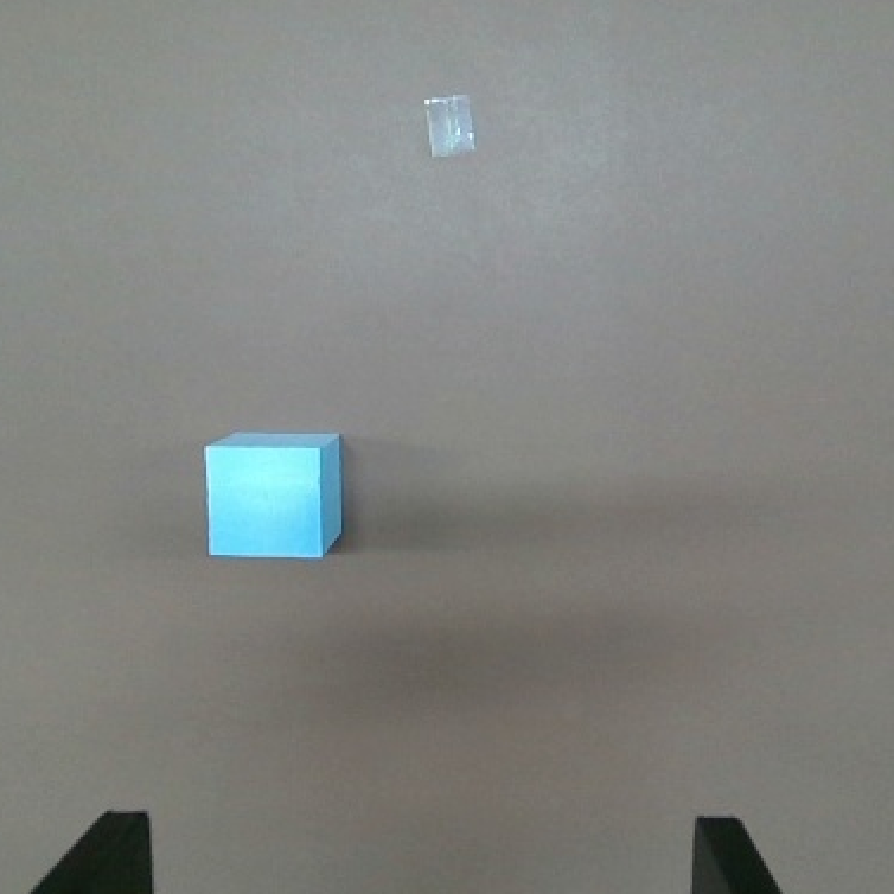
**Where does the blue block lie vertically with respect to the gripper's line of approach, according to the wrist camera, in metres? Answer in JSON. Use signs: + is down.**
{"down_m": -0.037}

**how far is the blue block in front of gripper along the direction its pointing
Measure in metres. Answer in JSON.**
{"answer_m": 0.316}

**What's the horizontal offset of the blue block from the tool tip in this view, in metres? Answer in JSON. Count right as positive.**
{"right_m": -0.099}

